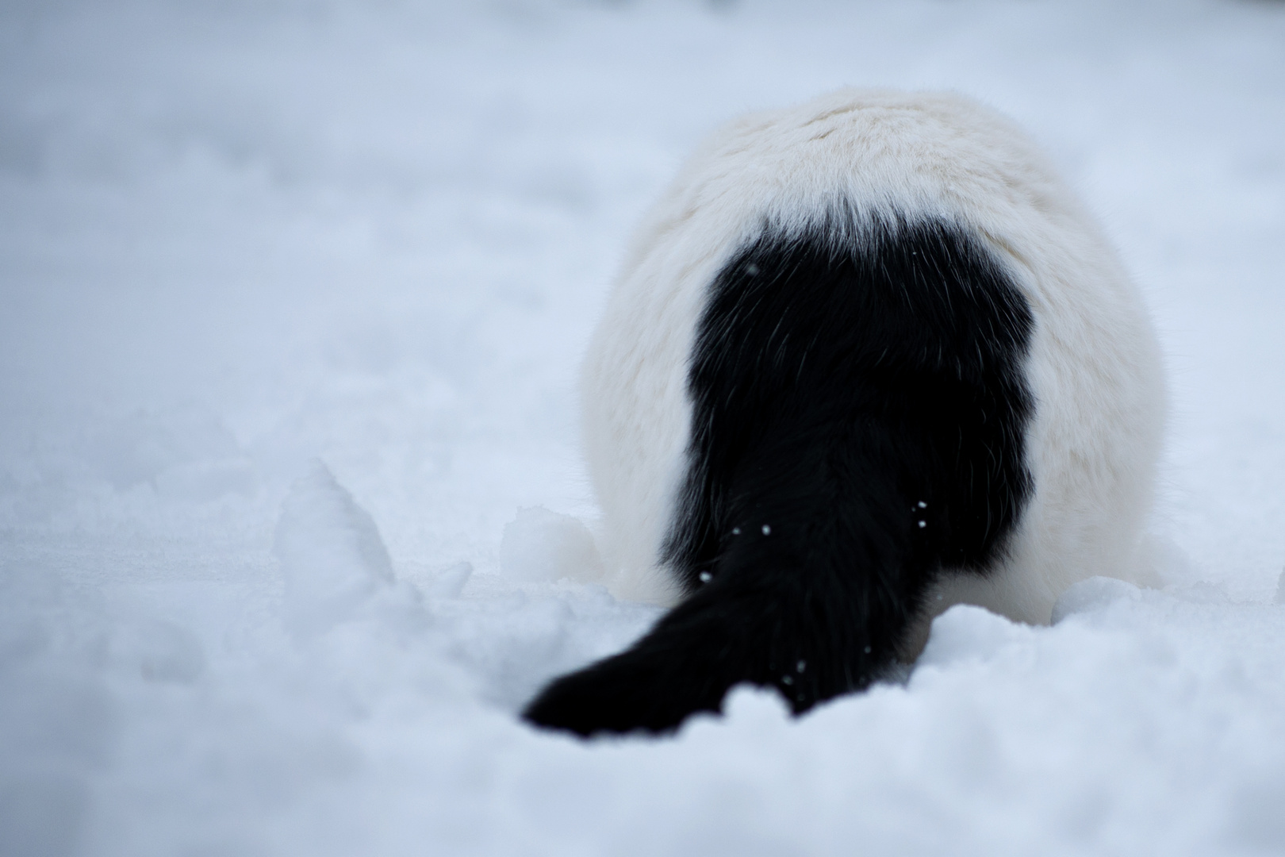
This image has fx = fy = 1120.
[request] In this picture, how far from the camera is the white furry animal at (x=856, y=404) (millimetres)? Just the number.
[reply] 342
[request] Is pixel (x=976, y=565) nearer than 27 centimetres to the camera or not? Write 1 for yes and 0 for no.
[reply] 0
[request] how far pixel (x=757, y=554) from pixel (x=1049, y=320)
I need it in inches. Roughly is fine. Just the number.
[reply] 6
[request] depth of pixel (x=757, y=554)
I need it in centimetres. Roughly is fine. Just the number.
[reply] 30
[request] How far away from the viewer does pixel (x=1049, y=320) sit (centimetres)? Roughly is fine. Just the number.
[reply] 37
